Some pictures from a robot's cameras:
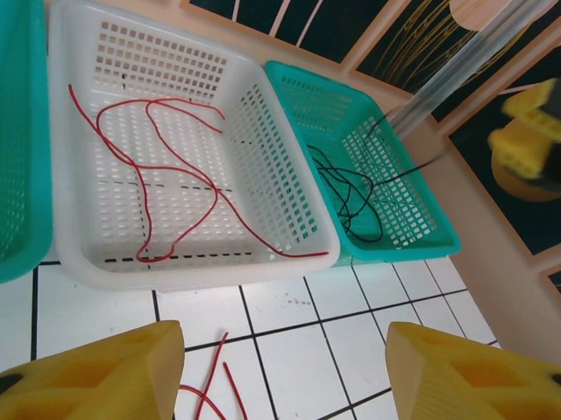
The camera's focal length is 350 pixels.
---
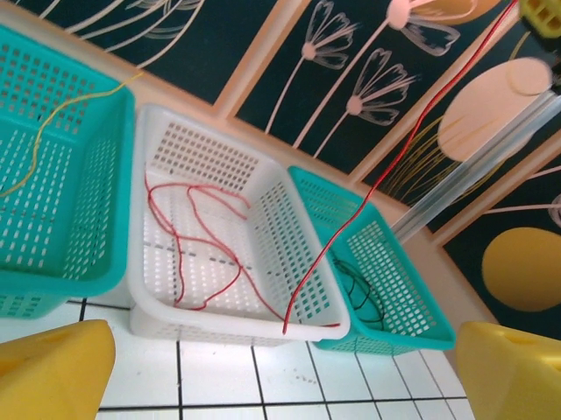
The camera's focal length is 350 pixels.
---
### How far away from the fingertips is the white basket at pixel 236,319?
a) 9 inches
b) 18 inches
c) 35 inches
a) 9 inches

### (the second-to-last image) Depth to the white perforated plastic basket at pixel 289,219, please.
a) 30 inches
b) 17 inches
b) 17 inches

